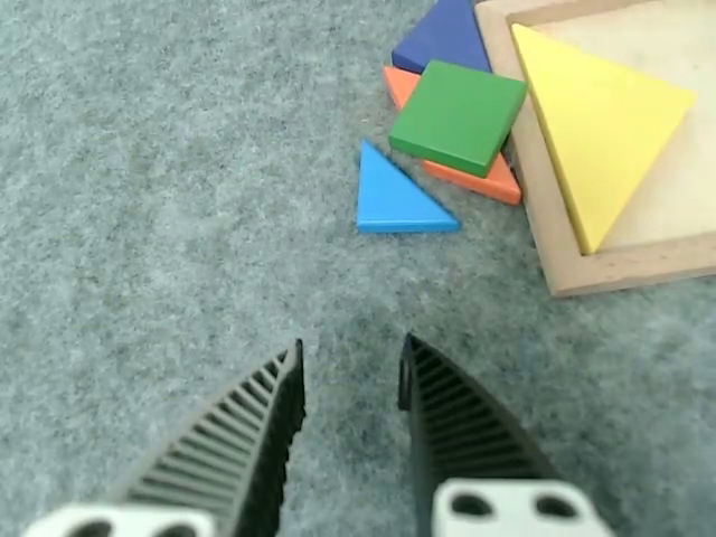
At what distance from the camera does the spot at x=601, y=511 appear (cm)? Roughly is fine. It's about 13 cm away.
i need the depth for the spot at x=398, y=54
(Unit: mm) Approximately 185 mm.
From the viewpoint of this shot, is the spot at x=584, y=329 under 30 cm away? yes
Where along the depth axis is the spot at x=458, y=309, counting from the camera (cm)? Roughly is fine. About 15 cm.
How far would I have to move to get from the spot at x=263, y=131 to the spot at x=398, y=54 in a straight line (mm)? Looks like 57 mm.
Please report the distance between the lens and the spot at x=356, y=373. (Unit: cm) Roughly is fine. Maybe 15 cm.
